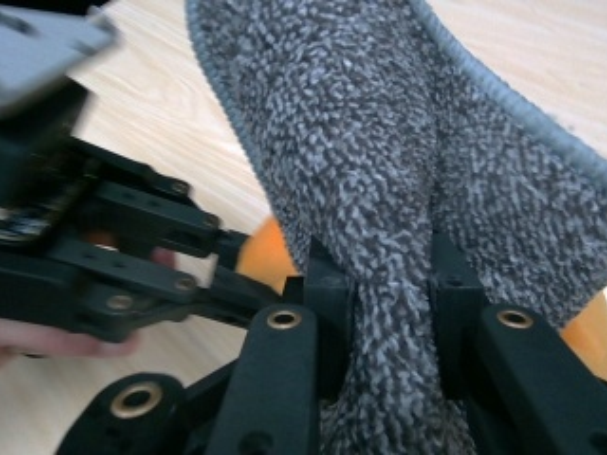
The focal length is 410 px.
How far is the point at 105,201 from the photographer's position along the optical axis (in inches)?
6.57

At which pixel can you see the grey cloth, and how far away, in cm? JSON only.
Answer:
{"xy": [393, 162], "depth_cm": 8.4}

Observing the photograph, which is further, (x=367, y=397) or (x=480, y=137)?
(x=480, y=137)

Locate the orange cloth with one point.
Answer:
(592, 332)

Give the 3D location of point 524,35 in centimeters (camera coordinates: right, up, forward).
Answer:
(19.0, 16.6, 33.7)

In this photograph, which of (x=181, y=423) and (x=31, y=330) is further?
(x=31, y=330)

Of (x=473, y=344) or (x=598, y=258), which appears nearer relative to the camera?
(x=473, y=344)

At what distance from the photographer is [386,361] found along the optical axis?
0.236 feet

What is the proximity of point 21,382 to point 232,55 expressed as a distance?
243mm

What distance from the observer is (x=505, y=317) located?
0.226ft

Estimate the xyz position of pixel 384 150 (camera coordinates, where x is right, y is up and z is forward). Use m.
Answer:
(0.017, 0.016, 0.084)

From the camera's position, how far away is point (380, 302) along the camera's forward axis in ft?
0.25

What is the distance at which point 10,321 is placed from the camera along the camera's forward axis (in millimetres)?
152

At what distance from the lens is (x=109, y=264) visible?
0.477 feet

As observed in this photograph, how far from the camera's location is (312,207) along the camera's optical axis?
0.09 m

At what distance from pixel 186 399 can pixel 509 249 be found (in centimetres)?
8.9

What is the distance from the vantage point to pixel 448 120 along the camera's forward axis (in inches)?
4.58

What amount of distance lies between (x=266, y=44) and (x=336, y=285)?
0.06m
